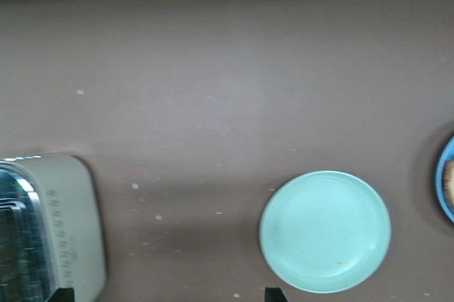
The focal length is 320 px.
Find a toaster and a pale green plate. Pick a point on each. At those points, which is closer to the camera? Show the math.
Toaster: at (71, 219), depth ≈ 43.7 cm
Pale green plate: at (325, 230), depth ≈ 51.8 cm
Compare the depths: 43.7 < 51.8
Closer to the camera: toaster
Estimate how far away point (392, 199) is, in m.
0.512
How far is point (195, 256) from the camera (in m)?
0.546
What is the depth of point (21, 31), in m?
0.524
